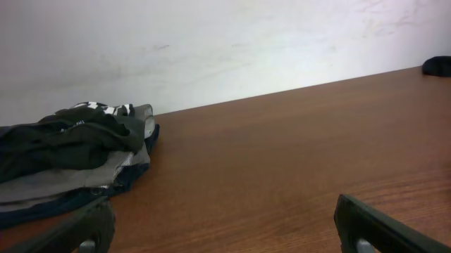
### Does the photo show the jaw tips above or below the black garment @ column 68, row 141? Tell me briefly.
The jaw tips appear below the black garment @ column 68, row 141 in the photo.

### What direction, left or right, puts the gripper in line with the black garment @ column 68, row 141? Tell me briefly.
I'd say left.

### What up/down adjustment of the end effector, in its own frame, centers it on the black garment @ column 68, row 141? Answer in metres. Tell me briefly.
The gripper should go 0.089 metres down.

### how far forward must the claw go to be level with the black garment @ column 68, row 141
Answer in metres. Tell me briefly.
0.211 metres.

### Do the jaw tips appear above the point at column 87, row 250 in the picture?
Yes.

